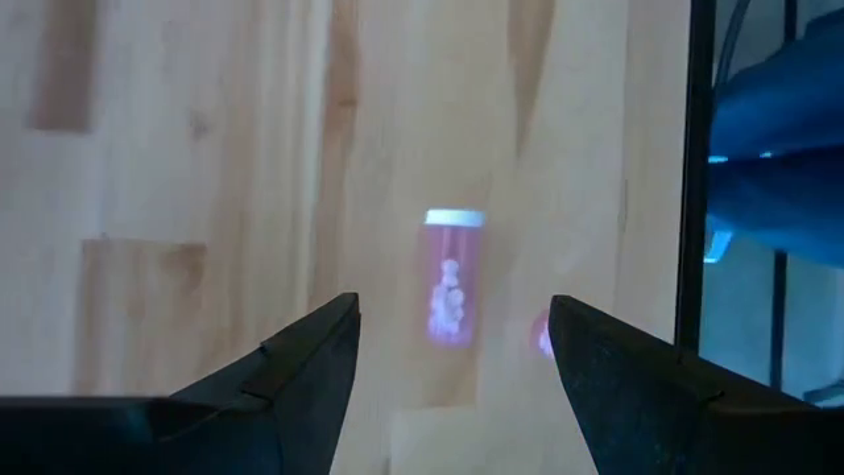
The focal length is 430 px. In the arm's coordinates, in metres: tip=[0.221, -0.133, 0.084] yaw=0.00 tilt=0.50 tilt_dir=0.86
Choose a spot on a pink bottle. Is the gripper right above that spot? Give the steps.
Pink bottle: at (449, 292)
Spot straight below the gripper: (370, 284)
Offset right in the image ≈ 0.042 m
Offset up in the image ≈ -0.005 m
Image right, in the arm's axes = (cos(yaw), sin(yaw)) = (cos(0.00), sin(0.00)) = (1.000, 0.000)
Image up, in the arm's axes = (-sin(yaw), cos(yaw)) = (0.000, 1.000)
Move = offset right × image right + offset up × image up = 0.042 × (1.000, 0.000) + (-0.005) × (0.000, 1.000) = (0.042, -0.005) m
New position = tip + move = (0.221, -0.133) + (0.042, -0.005) = (0.263, -0.138) m
Distance to move = √(0.042² + (-0.005)²) = 0.042 m
Lined up (within 0.02 m)? 0.042 ≥ 0.02, so no
